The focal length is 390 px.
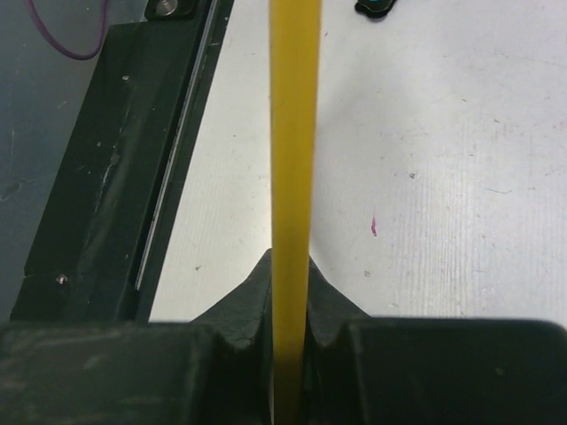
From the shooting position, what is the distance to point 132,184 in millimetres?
414

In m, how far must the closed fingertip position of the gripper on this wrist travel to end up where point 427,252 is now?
0.20

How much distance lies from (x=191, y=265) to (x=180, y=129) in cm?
15.5

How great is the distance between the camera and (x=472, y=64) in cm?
34.9

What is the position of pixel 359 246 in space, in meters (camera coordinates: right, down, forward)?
(0.064, 0.029, 0.325)

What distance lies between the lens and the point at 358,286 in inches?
12.41

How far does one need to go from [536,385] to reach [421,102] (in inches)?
14.07

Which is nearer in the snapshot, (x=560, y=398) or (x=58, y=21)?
(x=560, y=398)

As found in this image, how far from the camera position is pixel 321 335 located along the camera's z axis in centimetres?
7.1

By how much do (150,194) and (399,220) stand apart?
0.25 m

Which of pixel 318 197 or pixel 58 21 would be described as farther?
pixel 58 21

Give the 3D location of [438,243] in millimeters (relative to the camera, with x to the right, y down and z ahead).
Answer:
(126, 25, 308)

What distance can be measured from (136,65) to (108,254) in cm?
23.4

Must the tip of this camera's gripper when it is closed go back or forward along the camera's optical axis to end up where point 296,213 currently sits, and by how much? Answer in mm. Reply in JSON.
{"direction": "back", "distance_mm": 86}

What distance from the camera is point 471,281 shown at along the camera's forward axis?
292mm

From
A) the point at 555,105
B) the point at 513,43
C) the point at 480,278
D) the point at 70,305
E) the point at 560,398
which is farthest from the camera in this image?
the point at 70,305

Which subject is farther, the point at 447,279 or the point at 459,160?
the point at 459,160

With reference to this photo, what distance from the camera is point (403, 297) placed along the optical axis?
0.30 metres

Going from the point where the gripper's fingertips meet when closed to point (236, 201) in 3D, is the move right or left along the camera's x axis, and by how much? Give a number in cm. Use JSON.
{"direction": "left", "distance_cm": 4.6}

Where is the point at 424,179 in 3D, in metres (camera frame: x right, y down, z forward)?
(0.122, -0.029, 0.328)

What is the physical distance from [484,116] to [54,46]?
54.7 centimetres

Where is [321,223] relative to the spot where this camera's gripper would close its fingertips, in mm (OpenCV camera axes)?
(33, -8, 192)

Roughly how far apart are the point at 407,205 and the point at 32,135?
1.498ft

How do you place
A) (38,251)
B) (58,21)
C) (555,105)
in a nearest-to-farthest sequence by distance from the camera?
(555,105) → (38,251) → (58,21)

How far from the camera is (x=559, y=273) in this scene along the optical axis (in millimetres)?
276

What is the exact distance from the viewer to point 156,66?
459 millimetres

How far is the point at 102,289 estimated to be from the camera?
38.3 cm
